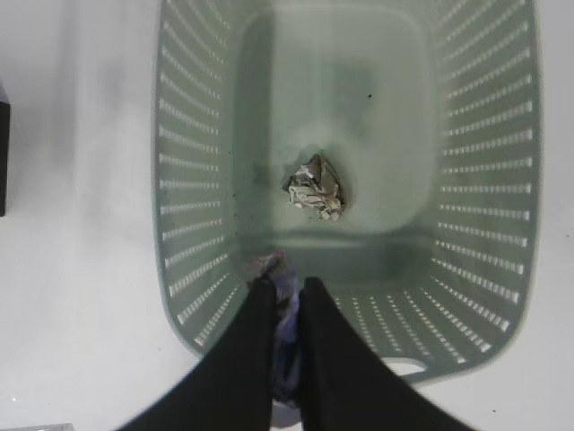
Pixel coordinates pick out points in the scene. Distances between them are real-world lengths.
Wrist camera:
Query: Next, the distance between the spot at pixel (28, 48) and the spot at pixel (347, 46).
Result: Approximately 20.0 centimetres.
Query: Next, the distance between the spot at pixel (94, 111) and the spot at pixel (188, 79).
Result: Approximately 9.2 centimetres.
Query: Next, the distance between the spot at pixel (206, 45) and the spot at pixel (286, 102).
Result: Approximately 6.0 centimetres.
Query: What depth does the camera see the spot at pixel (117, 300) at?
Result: Approximately 27.3 centimetres.
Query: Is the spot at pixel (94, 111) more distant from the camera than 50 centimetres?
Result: No.
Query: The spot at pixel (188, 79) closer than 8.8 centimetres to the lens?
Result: No.
